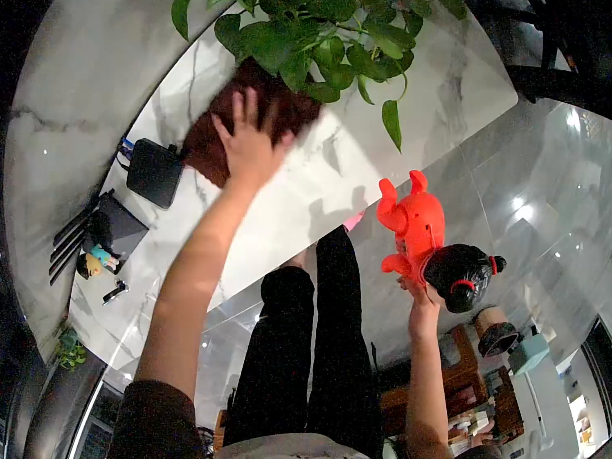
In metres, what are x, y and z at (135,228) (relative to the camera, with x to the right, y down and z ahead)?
(-0.370, -0.006, 0.456)

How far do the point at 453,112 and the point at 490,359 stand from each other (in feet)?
4.42

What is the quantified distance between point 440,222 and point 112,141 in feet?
1.80

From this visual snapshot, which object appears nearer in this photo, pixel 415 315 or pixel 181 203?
pixel 415 315

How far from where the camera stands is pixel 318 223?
1.445ft

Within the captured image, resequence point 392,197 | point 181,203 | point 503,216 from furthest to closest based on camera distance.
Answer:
point 503,216 → point 181,203 → point 392,197

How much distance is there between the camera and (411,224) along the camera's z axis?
262mm

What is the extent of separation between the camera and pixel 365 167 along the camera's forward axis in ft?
1.26

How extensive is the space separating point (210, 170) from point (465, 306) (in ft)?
1.35

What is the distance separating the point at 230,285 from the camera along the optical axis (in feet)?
1.68

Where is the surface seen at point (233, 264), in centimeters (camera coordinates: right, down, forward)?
(-14.3, 6.8, 48.0)

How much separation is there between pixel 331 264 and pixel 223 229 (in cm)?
53.1

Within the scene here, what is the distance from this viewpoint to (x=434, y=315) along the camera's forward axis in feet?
0.95

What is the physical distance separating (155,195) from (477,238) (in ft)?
3.64

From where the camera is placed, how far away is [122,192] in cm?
40.8

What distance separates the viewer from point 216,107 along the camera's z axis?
1.104 feet

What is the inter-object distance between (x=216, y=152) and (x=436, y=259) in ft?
1.16

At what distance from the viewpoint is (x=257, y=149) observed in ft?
1.12

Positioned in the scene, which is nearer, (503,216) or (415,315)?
(415,315)

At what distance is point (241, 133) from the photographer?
0.35 meters

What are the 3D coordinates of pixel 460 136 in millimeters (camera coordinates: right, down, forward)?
(260, -158, 343)

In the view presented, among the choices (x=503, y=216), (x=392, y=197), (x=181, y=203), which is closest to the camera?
(x=392, y=197)
